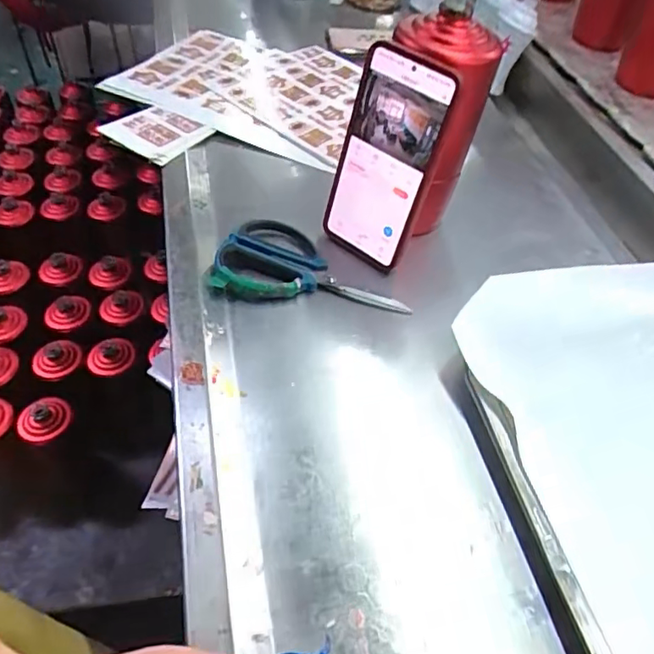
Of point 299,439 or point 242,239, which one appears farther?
point 242,239

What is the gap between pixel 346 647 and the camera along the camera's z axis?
30.5 cm

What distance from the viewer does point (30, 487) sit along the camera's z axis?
918 mm

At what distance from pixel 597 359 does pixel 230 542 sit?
11.92 inches

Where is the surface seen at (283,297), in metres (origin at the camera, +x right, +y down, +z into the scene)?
(-0.036, -0.024, 0.464)

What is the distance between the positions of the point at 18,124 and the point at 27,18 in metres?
0.277

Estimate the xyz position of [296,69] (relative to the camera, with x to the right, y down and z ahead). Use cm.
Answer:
(-4.0, -34.4, 75.5)

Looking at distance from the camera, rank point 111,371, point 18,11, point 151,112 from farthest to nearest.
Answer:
point 18,11
point 111,371
point 151,112

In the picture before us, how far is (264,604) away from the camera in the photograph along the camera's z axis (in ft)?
1.029

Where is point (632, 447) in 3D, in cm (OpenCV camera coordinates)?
(23.2, 9.2, 43.0)

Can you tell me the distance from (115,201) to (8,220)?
20.9 centimetres

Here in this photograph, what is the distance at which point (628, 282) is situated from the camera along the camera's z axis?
47.2 cm

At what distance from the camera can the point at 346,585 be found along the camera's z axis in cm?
32.5

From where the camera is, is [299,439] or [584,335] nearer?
[299,439]

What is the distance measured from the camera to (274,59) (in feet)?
2.457

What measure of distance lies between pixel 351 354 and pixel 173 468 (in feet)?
0.986

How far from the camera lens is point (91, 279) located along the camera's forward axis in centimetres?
104.7

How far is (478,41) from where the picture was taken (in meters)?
0.436

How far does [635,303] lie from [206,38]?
0.624 meters

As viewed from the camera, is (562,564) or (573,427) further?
(573,427)

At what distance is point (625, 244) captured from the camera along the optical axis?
63.2 cm

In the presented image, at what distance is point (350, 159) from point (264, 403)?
22.0 centimetres

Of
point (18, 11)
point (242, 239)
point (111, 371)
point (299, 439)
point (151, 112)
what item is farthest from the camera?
point (18, 11)
